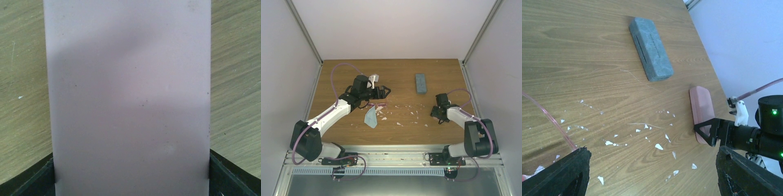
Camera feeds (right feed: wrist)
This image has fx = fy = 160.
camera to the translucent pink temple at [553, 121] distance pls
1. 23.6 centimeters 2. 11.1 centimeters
1.
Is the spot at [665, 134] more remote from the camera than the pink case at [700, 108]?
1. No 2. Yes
1.
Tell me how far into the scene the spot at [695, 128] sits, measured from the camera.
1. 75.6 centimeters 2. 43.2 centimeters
2.
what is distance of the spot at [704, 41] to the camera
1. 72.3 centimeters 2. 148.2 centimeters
1.
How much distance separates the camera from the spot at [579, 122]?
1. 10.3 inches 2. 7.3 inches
1.
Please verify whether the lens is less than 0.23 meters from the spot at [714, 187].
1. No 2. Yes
1.
